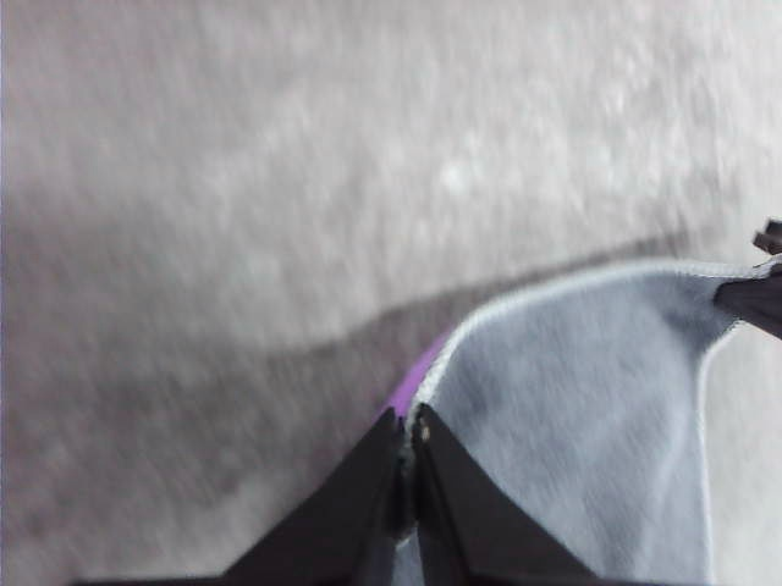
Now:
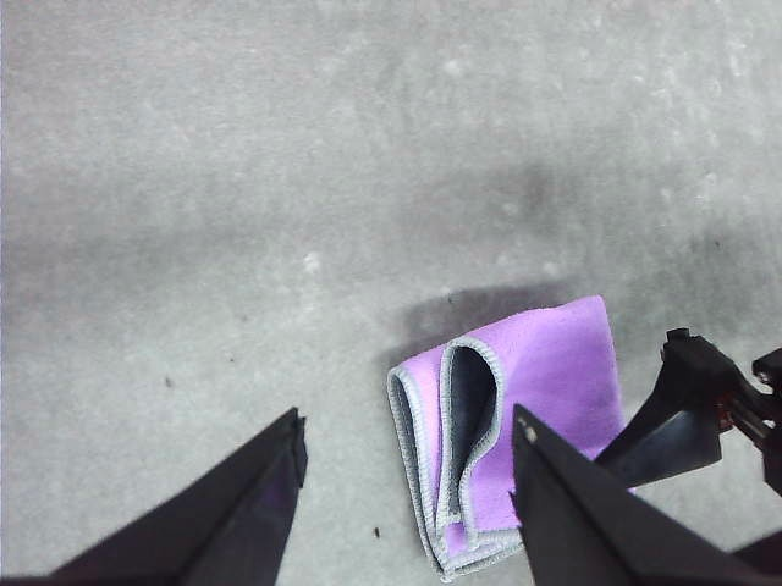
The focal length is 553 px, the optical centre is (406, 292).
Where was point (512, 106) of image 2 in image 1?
[531, 245]
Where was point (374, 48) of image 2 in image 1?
[325, 132]
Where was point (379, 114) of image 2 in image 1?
[331, 283]
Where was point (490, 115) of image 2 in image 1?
[504, 263]
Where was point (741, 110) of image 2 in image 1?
[723, 228]
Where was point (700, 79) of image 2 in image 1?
[697, 190]
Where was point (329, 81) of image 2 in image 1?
[225, 212]
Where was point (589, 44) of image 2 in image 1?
[611, 138]
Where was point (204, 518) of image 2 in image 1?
on the gripper
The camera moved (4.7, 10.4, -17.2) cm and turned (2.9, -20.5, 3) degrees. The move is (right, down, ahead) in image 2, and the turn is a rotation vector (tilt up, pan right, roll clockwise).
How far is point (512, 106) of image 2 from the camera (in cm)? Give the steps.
Match in image 1: (531, 245)
Lens distortion: small
Without the rotation = (531, 245) rotated by (-2.9, 20.5, -3) degrees = (765, 255)
Shift in x = 765 − 512 = 253 px
Pixels from centre = 765 − 406 = 359 px
Depth = (focal length × move right − pixels from centre × move ahead) / shift = (553 × 4.7 − 359 × (-17.2)) / 253 = (2599.1 − (-6174.8)) / 253 = 8773.9 / 253 = 34.7 cm
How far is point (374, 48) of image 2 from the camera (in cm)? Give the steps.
Match in image 1: (325, 132)
Lens distortion: small
Without the rotation = (325, 132) rotated by (-2.9, 20.5, -3) degrees = (517, 160)
Shift in x = 517 − 374 = 143 px
Pixels from centre = 517 − 406 = 111 px
Depth = (focal length × move right − pixels from centre × move ahead) / shift = (553 × 4.7 − 111 × (-17.2)) / 143 = (2599.1 − (-1909.2)) / 143 = 4508.3 / 143 = 31.5 cm
